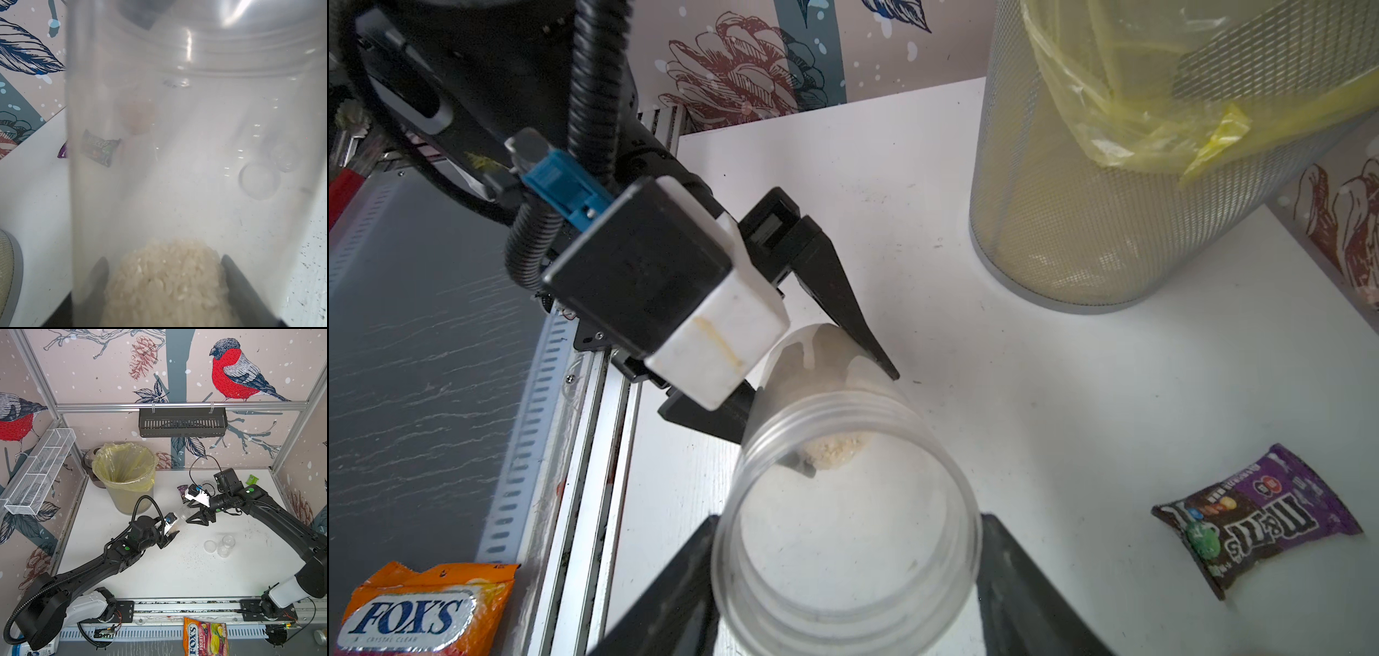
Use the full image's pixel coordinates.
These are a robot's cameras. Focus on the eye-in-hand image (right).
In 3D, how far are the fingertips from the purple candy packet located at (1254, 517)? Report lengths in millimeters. 343
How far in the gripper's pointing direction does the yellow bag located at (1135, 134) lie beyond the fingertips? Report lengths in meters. 0.158
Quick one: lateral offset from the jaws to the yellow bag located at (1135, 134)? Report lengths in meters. right: 0.152
